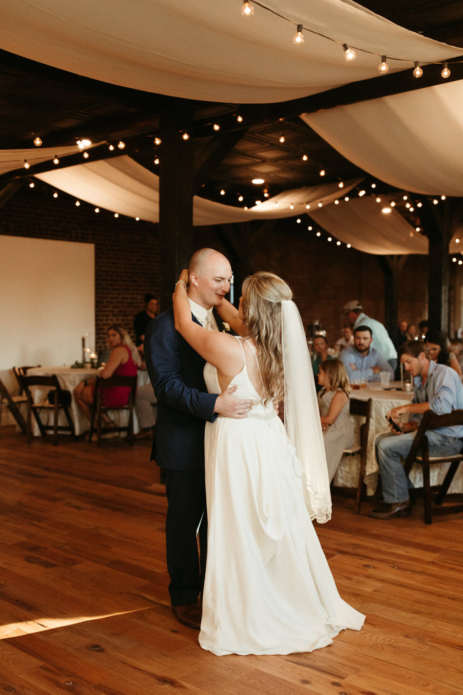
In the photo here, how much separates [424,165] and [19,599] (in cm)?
419

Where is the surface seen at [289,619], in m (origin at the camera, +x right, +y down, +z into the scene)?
(0.23, 1.11, 2.59)

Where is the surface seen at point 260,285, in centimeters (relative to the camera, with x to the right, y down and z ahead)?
(12, -25, 257)

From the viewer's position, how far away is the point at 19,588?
3244 millimetres

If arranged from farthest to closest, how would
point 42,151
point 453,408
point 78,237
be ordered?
point 78,237
point 42,151
point 453,408

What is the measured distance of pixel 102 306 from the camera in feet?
33.5

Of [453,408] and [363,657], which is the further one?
[453,408]

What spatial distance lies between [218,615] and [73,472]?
3.53 metres

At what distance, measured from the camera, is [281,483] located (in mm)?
2641

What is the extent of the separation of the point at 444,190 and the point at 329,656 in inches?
174

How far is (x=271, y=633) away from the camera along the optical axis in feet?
8.38

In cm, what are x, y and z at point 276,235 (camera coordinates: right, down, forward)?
(95, -233, 1331)

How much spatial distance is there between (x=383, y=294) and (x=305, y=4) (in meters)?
14.1

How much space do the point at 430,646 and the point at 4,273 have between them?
301 inches

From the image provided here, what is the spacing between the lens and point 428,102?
4230 mm

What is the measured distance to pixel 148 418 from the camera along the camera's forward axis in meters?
7.43

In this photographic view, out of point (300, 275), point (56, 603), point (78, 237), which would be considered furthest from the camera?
point (300, 275)

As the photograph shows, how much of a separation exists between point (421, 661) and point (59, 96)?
16.4 ft

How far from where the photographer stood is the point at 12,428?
8383 mm

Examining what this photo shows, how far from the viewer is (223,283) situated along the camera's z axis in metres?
2.70

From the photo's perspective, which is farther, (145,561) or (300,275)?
(300,275)

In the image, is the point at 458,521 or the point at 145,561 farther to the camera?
the point at 458,521

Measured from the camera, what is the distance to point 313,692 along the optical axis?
2.28 m
